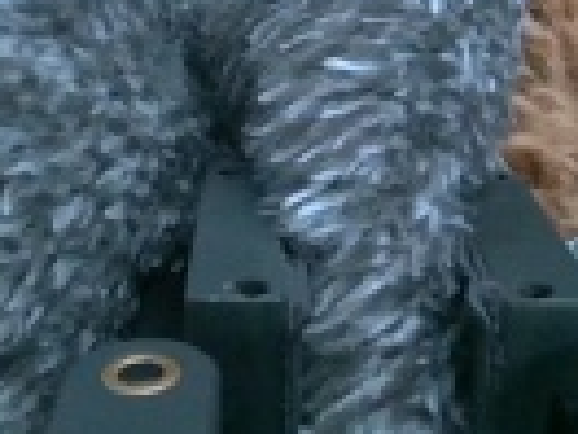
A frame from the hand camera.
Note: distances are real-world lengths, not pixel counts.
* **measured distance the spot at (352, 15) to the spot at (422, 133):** 1.5 centimeters
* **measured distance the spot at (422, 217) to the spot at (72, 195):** 3.6 centimeters
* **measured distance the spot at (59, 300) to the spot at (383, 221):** 3.4 centimeters
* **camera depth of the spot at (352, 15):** 10.0 centimeters
